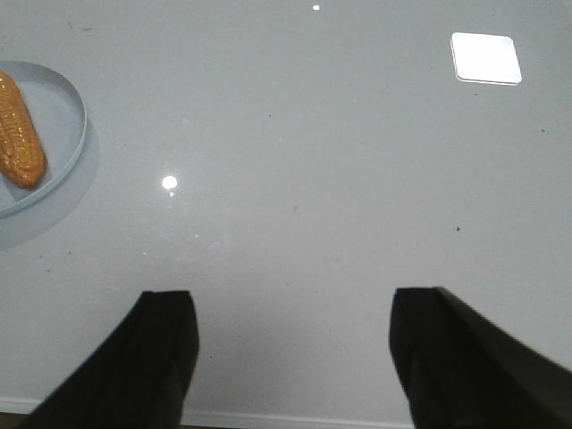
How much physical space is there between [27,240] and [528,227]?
449 mm

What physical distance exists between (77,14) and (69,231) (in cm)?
28.5

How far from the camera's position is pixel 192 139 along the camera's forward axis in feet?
1.450

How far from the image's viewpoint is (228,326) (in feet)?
1.166

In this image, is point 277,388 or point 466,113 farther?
point 466,113

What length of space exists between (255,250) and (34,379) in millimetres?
192

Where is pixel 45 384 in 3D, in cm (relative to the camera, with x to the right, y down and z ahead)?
(-17.6, 13.4, 32.9)

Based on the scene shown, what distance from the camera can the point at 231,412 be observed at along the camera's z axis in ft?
1.069

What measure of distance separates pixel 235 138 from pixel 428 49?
0.258m

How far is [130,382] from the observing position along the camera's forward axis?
0.080 metres

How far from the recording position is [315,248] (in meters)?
0.391

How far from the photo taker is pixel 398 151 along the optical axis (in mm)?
447

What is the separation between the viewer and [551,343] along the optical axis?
1.182 feet

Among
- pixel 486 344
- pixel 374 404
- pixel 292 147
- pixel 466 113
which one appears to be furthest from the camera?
pixel 466 113

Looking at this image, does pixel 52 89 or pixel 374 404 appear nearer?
pixel 374 404

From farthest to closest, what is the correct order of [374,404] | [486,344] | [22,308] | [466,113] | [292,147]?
[466,113], [292,147], [22,308], [374,404], [486,344]

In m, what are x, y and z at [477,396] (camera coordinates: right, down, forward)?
(0.034, 0.034, 0.078)

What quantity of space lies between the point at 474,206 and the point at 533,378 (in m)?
0.373

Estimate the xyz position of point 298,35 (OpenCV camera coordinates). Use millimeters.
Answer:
(18, -199, 522)

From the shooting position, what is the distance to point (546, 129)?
469mm

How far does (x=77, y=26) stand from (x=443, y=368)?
558mm

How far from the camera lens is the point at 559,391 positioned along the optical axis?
0.233 feet

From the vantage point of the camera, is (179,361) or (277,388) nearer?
(179,361)
